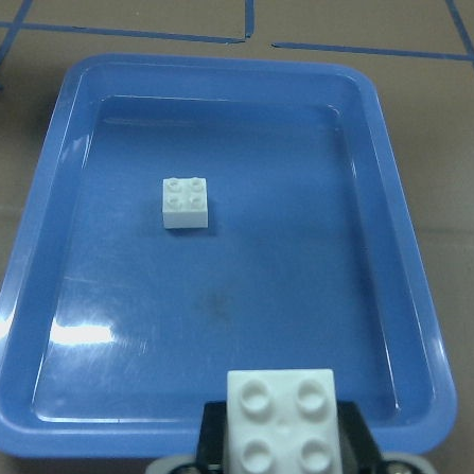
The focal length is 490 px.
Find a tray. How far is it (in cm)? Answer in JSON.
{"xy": [125, 320], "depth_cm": 32.1}
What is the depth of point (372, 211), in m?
0.37
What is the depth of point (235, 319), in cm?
32.6
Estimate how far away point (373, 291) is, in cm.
34.4
